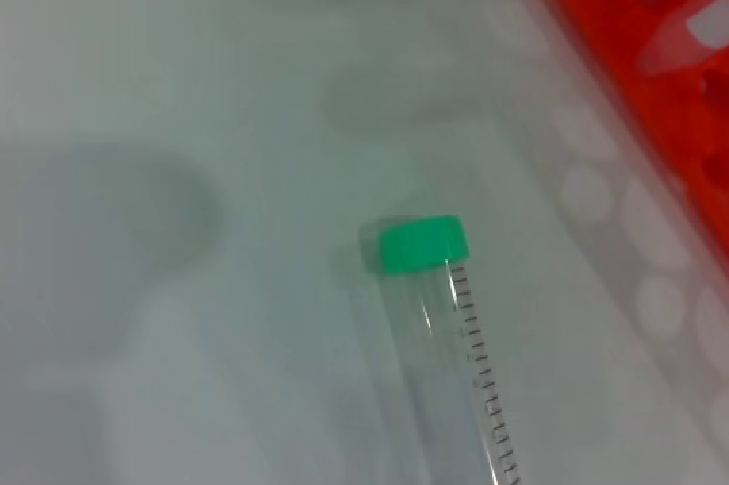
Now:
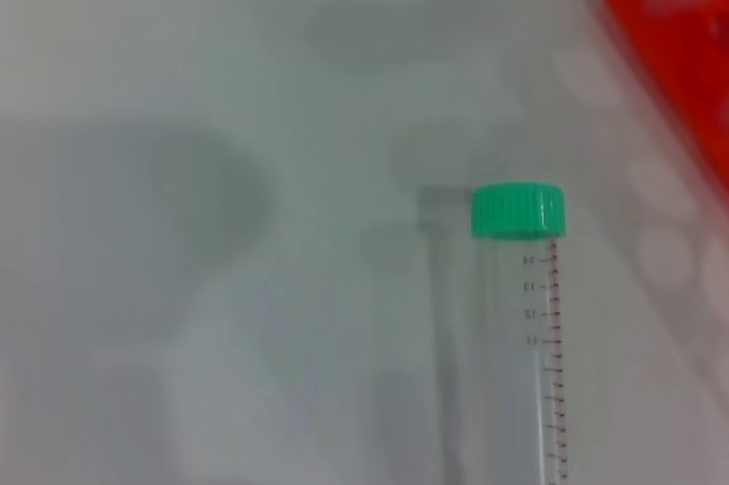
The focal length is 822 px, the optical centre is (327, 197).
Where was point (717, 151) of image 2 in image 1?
[637, 98]
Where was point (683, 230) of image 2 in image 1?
[607, 172]
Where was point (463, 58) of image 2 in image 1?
[400, 6]
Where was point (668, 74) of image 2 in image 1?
[592, 26]
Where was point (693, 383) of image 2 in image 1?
[616, 313]
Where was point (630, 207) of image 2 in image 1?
[558, 150]
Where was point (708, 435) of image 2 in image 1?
[631, 362]
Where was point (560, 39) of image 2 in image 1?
out of view
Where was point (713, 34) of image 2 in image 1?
out of view
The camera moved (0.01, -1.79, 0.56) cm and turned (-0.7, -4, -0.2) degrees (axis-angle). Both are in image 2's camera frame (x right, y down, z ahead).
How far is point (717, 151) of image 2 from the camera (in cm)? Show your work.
In image 1: (637, 98)
Lens distortion: small
With the camera's turn undone = (637, 98) rotated by (0.7, 4, 0.2) degrees = (705, 86)
Disparity in y = 86 − 151 = -65 px
Pixels from centre = 86 − 197 = -111 px
Depth = (focal length × move down − pixels from centre × move ahead) ÷ disparity = (822 × (-1.79) − (-111) × 0.56) ÷ (-65) = (-1471.38 − (-62.16)) ÷ (-65) = -1409.22 ÷ (-65) = 21.7 cm
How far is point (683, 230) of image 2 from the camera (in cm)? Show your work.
In image 1: (607, 172)
Lens distortion: small
With the camera's turn undone = (607, 172) rotated by (0.7, 4, 0.2) degrees = (673, 162)
Disparity in y = 162 − 230 = -68 px
Pixels from centre = 162 − 197 = -35 px
Depth = (focal length × move down − pixels from centre × move ahead) ÷ disparity = (822 × (-1.79) − (-35) × 0.56) ÷ (-68) = (-1471.38 − (-19.6)) ÷ (-68) = -1451.78 ÷ (-68) = 21.3 cm
